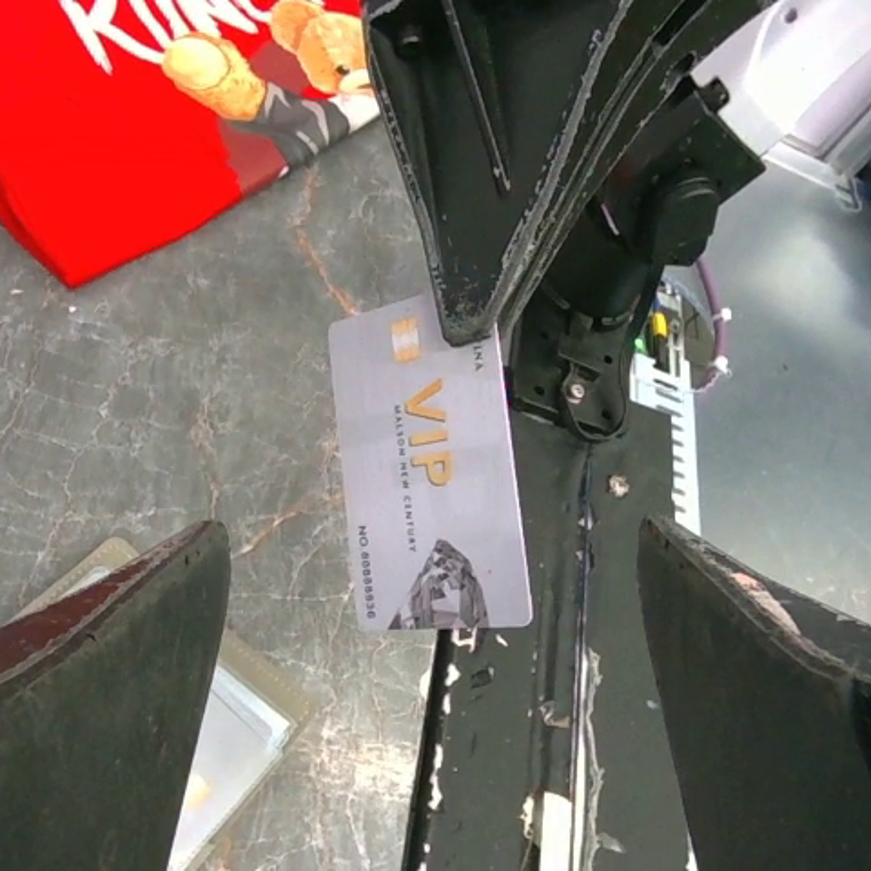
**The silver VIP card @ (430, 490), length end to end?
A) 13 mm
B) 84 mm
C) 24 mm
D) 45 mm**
B

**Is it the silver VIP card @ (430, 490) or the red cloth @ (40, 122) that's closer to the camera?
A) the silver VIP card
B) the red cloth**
A

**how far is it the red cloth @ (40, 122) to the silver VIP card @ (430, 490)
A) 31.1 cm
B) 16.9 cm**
A

